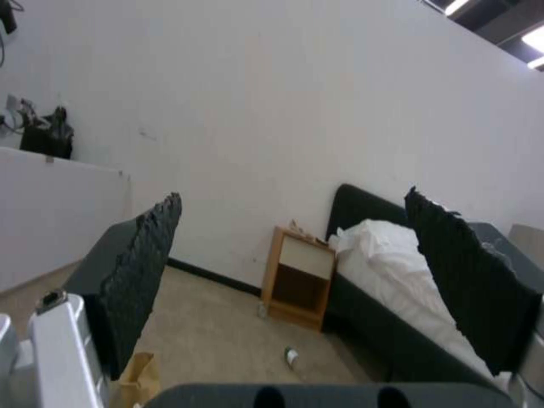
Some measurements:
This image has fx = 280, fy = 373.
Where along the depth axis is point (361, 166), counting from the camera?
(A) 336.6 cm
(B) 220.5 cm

B

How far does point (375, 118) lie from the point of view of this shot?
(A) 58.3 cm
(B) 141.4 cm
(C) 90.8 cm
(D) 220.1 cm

D

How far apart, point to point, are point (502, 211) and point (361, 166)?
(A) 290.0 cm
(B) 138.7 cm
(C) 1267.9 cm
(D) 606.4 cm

B

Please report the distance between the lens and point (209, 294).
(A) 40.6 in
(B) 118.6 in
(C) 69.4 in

C

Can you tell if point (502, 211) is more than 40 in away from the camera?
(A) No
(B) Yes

B

